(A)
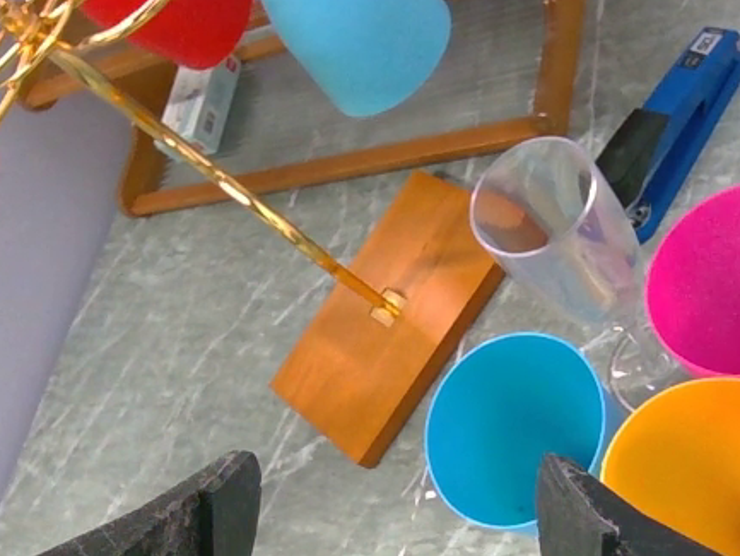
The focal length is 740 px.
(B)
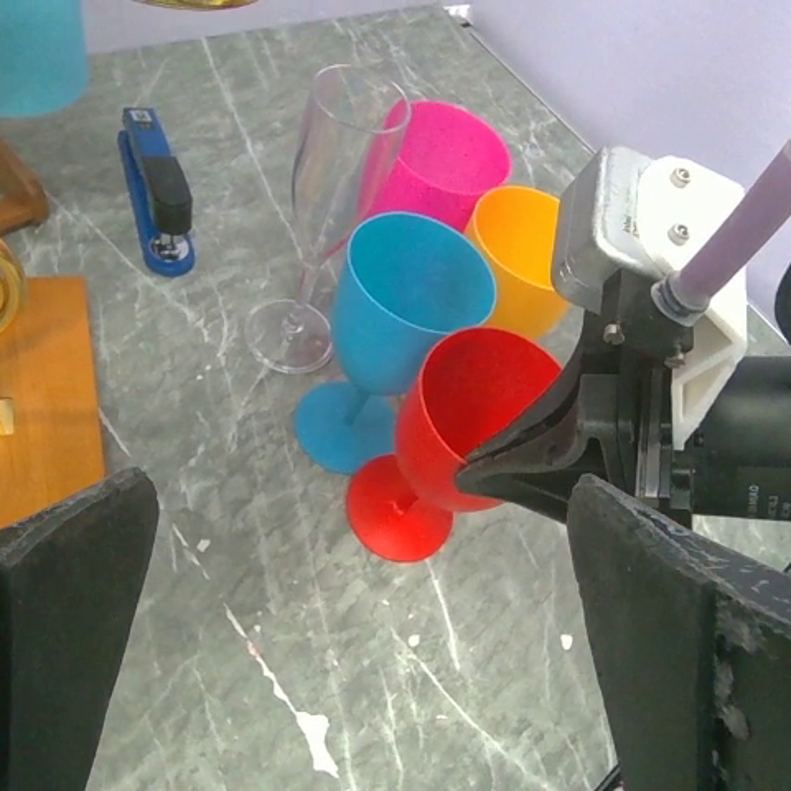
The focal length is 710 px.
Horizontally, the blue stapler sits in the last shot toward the left.
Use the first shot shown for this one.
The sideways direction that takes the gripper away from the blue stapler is left.
